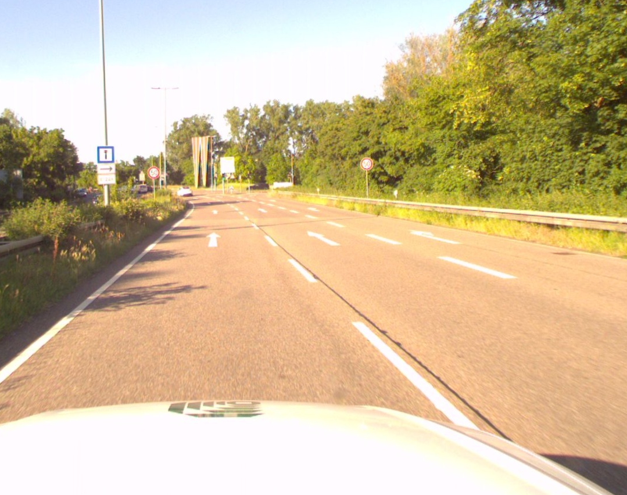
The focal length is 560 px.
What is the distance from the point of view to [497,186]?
1138 inches

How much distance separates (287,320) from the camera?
676cm

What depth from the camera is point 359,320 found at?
6.92m

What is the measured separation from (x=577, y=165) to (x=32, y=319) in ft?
65.6

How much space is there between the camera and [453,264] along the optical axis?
11909mm

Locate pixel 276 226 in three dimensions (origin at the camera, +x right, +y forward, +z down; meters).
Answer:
(-1.62, 22.61, -0.82)

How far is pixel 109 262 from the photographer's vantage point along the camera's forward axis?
11521mm

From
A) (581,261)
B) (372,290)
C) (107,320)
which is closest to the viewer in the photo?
(107,320)

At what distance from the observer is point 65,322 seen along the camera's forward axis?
6254mm

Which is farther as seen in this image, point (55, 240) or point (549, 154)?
point (549, 154)

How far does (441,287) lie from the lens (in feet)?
30.5

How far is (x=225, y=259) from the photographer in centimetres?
1224

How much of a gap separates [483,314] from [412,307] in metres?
0.83

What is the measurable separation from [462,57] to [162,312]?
34.2 m

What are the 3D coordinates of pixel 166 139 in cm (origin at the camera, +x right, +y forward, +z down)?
(-1287, 4670, -914)

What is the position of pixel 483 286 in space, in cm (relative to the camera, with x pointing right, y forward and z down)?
(248, 940, 54)

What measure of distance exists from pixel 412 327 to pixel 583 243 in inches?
374

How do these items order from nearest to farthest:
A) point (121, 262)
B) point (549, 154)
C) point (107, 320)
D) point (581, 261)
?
1. point (107, 320)
2. point (121, 262)
3. point (581, 261)
4. point (549, 154)

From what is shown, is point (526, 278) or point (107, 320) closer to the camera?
point (107, 320)

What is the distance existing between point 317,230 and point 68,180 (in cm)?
5982

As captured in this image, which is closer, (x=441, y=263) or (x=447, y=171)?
(x=441, y=263)

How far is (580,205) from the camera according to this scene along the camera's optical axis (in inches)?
653

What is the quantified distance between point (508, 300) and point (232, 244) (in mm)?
8883
